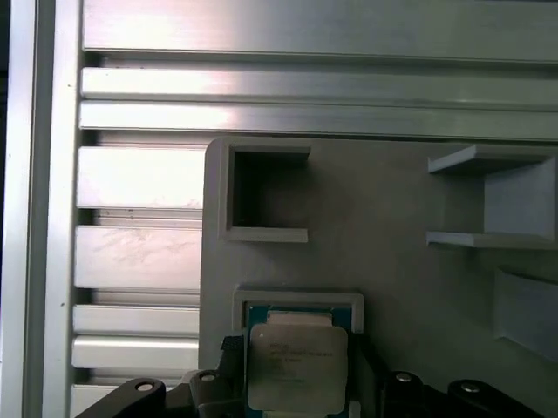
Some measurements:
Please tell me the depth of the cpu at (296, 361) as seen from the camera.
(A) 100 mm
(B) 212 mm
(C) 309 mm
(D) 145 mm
(D)
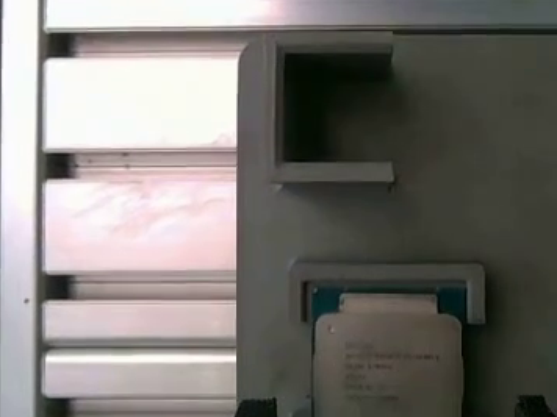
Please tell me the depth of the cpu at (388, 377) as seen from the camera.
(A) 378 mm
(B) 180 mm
(B)
